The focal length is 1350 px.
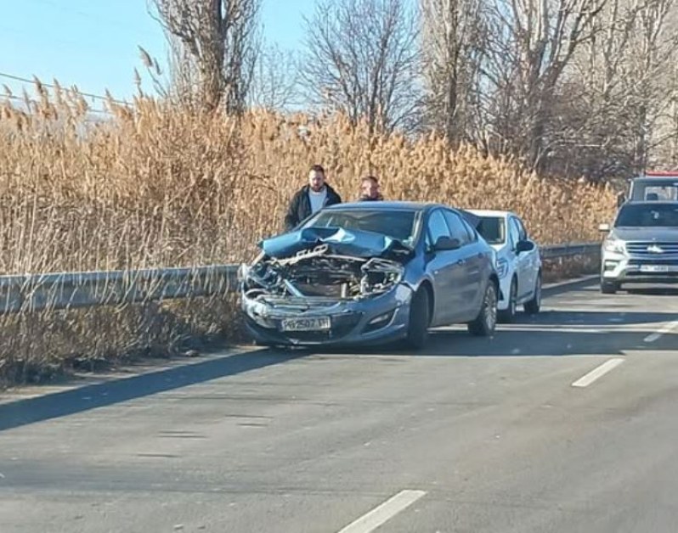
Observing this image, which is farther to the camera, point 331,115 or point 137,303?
point 331,115

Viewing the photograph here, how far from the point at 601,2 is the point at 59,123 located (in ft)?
106

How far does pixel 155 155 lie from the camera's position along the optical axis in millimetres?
17625

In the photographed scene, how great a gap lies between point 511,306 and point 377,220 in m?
4.20

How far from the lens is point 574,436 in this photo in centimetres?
938

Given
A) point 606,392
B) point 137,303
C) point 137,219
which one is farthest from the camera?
point 137,219

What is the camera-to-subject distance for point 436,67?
1697 inches

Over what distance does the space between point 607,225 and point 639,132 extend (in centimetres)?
2396

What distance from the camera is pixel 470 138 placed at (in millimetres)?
44656

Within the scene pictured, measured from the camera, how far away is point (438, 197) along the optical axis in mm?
26859

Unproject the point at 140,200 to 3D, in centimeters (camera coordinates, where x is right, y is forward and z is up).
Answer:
(-251, 1706, 83)

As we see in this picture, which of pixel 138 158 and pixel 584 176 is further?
pixel 584 176

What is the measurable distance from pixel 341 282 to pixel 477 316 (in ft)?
9.08

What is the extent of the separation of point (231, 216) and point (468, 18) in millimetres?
25282

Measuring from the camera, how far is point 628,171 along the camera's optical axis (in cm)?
5075

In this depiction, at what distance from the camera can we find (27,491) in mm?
7457

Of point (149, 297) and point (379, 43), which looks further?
point (379, 43)

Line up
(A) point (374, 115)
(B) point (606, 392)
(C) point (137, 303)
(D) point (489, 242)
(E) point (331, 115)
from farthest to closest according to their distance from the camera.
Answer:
(A) point (374, 115) > (E) point (331, 115) > (D) point (489, 242) > (C) point (137, 303) > (B) point (606, 392)

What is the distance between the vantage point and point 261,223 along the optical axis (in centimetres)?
1884

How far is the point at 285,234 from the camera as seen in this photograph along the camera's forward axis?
1459 centimetres

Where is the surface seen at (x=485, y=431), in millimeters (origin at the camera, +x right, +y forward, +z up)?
(1031, 9484, -1162)

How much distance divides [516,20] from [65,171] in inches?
1227

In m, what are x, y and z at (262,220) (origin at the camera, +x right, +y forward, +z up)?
(-1.08, 19.00, 0.65)
